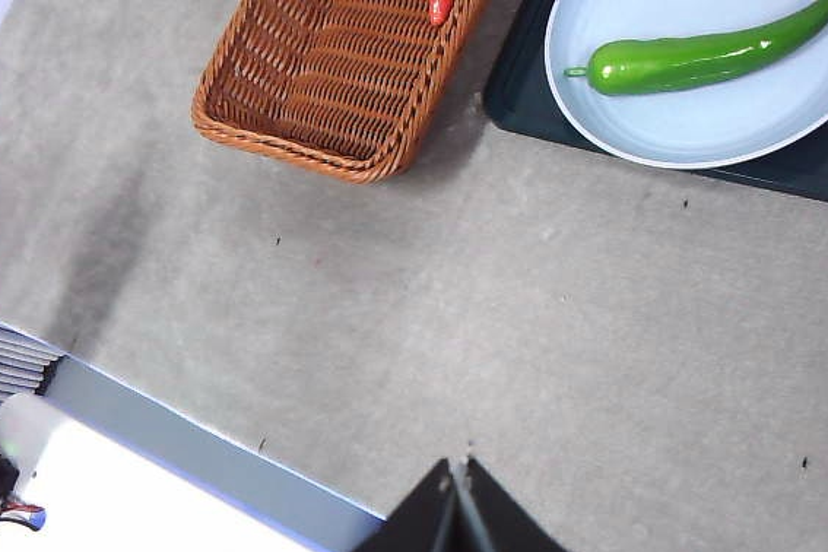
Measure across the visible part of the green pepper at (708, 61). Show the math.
Physical size ≈ 2.8 cm
Opposite edges: (703, 35), (713, 82)
Size in pixels = √((713 - 703)² + (82 - 35)²) = 48 px
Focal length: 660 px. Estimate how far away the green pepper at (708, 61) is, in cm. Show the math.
Distance from the camera = focal length × physical size / size in pixels = 660 × 2.8 / 48 = 38.5 cm
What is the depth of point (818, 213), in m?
0.381
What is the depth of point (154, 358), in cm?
53.3
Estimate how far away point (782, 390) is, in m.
0.364
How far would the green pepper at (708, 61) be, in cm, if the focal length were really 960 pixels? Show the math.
Distance from the camera = focal length × physical size / size in pixels = 960 × 2.8 / 48 = 56.0 cm
